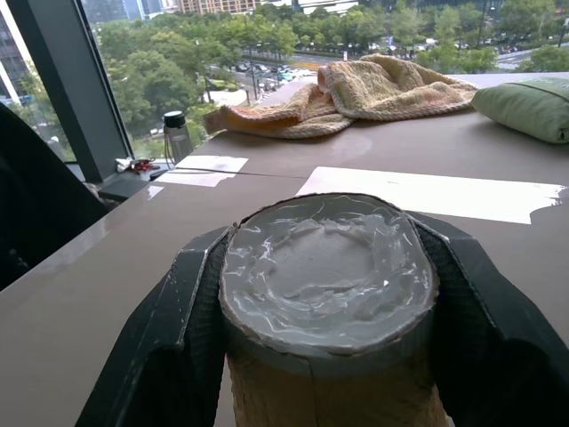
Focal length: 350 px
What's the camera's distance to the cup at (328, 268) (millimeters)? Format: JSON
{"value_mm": 79}

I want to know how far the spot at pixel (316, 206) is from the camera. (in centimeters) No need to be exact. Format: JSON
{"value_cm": 10}

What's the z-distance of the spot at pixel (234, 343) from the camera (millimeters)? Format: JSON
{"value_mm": 70}

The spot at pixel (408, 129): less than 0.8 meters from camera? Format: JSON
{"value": true}

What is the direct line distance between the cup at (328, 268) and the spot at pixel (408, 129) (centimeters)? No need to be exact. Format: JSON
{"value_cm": 37}

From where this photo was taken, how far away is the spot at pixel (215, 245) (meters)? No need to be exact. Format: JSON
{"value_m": 0.09}

